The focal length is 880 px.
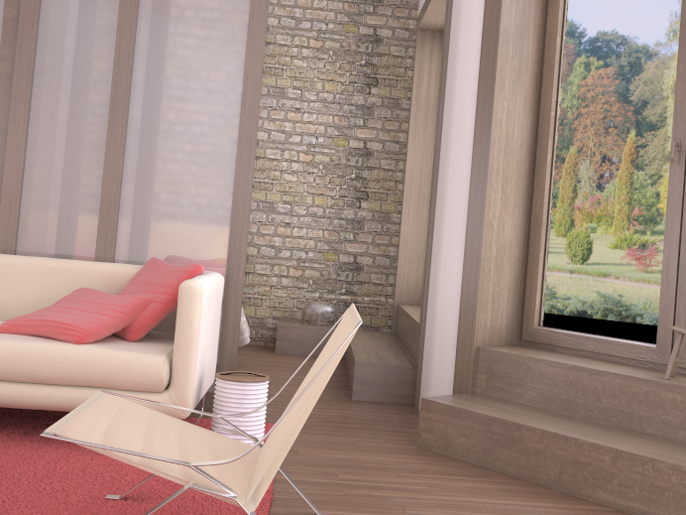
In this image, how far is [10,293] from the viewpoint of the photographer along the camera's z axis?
4.52 m

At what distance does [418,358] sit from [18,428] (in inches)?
90.6

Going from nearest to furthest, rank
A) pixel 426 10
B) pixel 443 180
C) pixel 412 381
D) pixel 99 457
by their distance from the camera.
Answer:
1. pixel 99 457
2. pixel 443 180
3. pixel 412 381
4. pixel 426 10

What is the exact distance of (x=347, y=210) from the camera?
7.64 meters

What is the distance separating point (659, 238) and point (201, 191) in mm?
2393

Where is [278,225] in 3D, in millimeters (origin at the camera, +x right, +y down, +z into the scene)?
(-559, -277, 7627)

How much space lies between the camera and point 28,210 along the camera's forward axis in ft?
15.8

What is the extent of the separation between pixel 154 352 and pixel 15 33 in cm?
215

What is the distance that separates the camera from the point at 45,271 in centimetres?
453

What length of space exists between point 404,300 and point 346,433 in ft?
9.21

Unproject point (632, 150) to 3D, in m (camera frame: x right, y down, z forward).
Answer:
(1.47, -0.54, 4.37)

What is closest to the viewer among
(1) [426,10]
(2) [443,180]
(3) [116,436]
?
(3) [116,436]

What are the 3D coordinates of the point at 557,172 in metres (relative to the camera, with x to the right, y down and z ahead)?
(1.16, -0.46, 4.70)

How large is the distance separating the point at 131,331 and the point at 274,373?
2280 millimetres

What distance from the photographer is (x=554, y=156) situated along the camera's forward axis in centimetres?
472

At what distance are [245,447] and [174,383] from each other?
793mm

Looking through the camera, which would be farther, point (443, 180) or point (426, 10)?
point (426, 10)

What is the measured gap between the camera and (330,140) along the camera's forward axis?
25.0ft

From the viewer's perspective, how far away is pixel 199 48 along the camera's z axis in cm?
477

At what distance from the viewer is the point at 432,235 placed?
5.30 m

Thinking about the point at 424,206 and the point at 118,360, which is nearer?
the point at 118,360

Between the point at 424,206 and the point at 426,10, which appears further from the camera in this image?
the point at 424,206

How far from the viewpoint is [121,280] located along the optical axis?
4537mm
